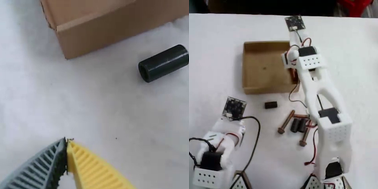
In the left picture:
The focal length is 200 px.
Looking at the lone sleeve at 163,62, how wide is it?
~1.8 centimetres.

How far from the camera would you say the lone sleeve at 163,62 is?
~15.7 centimetres.

